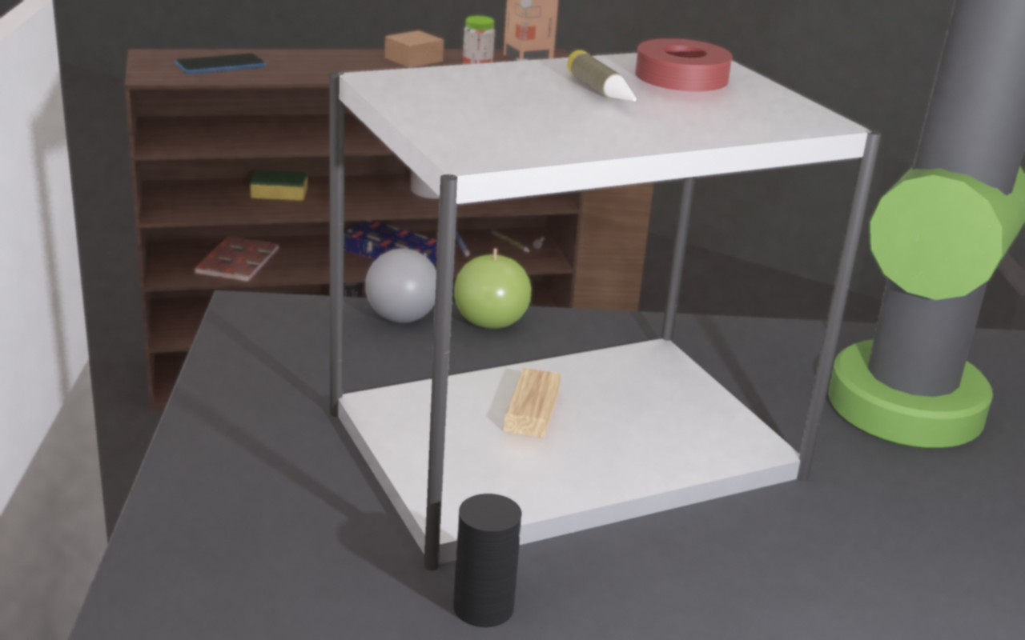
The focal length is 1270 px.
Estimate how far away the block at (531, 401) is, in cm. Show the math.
True span: about 3.3 cm
Opposite edges: (512, 396), (552, 408)
Apparent span = sqrt((552 - 512)^2 + (408 - 396)^2) = 42 px
Depth = focal length * true span / apparent span = 1270 * 3.3 / 42 = 99.8 cm
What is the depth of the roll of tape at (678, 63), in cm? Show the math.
True span: about 6.6 cm
Opposite edges: (637, 59), (730, 70)
Apparent span = sqrt((730 - 637)^2 + (70 - 59)^2) = 94 px
Depth = focal length * true span / apparent span = 1270 * 6.6 / 94 = 89.2 cm
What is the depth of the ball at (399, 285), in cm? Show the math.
True span: about 6.5 cm
Opposite edges: (398, 321), (402, 249)
Apparent span = sqrt((402 - 398)^2 + (321 - 249)^2) = 72 px
Depth = focal length * true span / apparent span = 1270 * 6.5 / 72 = 114.7 cm
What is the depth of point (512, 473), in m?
0.924
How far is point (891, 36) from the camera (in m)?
3.084
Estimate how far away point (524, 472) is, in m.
0.926
